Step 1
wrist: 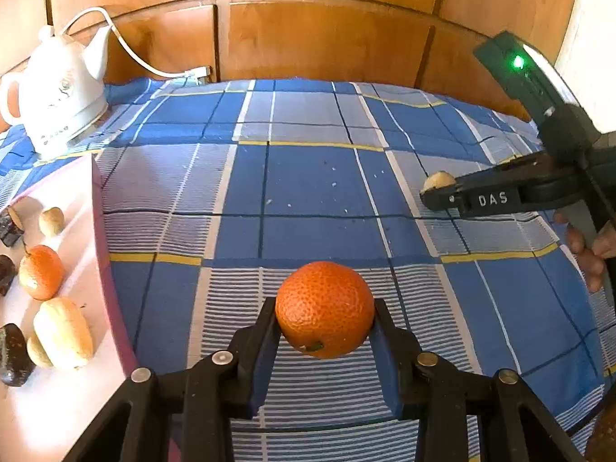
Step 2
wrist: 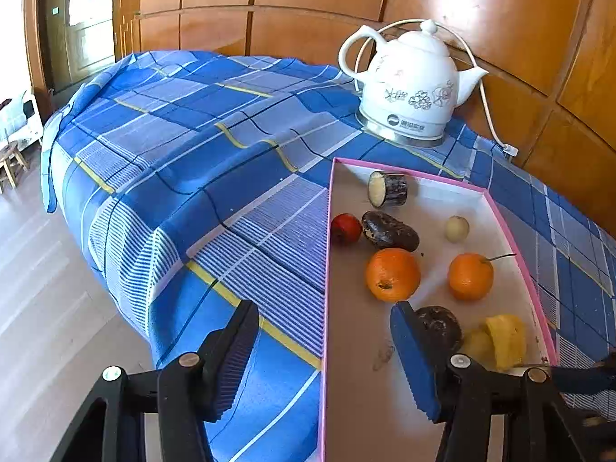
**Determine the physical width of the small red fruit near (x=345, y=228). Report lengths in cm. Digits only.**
2.4

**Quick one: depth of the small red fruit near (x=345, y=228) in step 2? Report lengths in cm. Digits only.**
22.0

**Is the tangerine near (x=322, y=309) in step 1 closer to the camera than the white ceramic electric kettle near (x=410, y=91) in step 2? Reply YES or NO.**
YES.

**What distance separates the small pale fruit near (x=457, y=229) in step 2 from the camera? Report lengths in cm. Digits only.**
24.7

